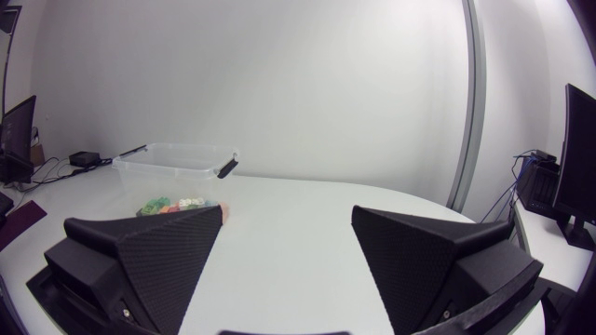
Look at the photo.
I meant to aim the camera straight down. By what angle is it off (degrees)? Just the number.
71
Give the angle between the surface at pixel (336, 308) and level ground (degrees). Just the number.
0
